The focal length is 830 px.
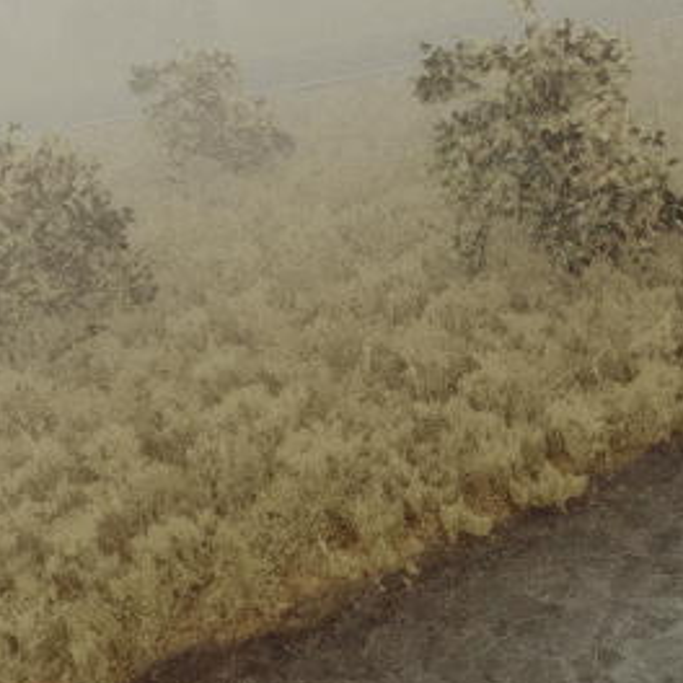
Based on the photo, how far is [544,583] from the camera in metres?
5.72

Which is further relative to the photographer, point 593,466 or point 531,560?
point 593,466

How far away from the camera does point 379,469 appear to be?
683 cm

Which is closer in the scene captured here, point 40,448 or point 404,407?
point 404,407

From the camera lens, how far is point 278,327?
31.7 feet

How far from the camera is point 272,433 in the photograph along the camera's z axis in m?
7.12

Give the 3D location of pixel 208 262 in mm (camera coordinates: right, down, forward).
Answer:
(-1864, -1072, 11790)

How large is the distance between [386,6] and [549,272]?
29.4m

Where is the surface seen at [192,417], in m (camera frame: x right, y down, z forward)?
(-1.42, 0.76, 7.96)

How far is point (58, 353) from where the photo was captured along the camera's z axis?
411 inches

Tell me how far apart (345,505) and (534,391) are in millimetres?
1977

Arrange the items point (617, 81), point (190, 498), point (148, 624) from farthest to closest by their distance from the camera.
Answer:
point (617, 81) → point (190, 498) → point (148, 624)

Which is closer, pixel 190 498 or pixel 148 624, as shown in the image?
pixel 148 624

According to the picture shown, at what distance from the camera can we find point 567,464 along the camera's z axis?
6.82 m

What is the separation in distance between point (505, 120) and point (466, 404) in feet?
10.7

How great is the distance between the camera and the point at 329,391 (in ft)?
25.5

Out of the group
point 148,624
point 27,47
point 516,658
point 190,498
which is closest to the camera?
point 516,658

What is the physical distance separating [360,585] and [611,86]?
5.98m

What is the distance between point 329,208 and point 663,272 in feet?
18.7

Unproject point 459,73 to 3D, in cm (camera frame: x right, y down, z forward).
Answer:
(124, -278, 885)

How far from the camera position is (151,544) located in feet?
19.5

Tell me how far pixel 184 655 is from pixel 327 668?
1042mm

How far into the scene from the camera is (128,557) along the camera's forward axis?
6.73 meters
